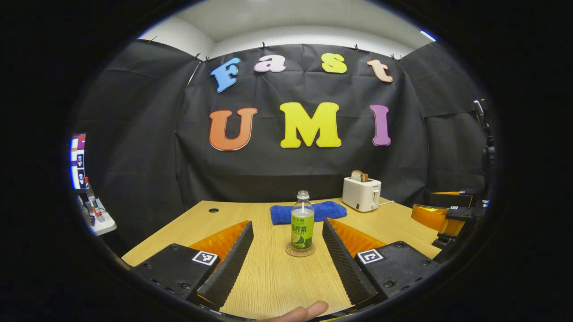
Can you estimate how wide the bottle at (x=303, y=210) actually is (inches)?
2.1

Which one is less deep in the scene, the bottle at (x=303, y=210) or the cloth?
bottle

